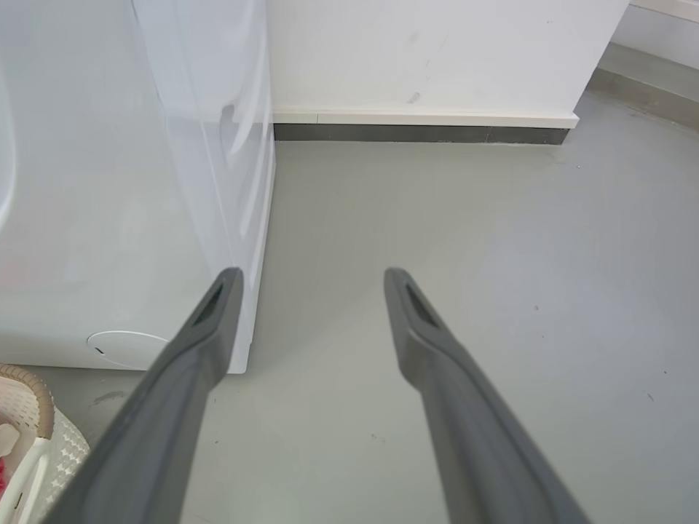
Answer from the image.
Q1. Taking depth into account, what's the distance between the large white front-loading washing machine located at (x=62, y=190) and the point at (x=298, y=121)? [cm] Just the number.
A1. 68.6

Q2. Taking depth into account, what's the distance between the point at (x=590, y=179) and the point at (x=660, y=322)? [cm] Just the number.
A2. 36.5

Q3. Taking depth into account, what's the distance between the point at (x=366, y=393) and the point at (x=541, y=102)? [cm] Just the number.
A3. 74.1

Q4. Taking depth into account, what's the distance between the point at (x=313, y=52) and the point at (x=367, y=180)? [cm] Just the number.
A4. 28.5

Q5. For the point at (x=367, y=180) and the large white front-loading washing machine located at (x=62, y=190), whose distance to the camera is larger?
A5. point at (x=367, y=180)

Q6. distance camera the point at (x=298, y=121)
[cm] Just the number.
A6. 82.9

Q7. Which of the two, the point at (x=366, y=393) or the point at (x=313, y=52), is further from the camera?
A7. point at (x=313, y=52)

Q8. Is the point at (x=660, y=322) less than 30 cm from the camera?
A8. no

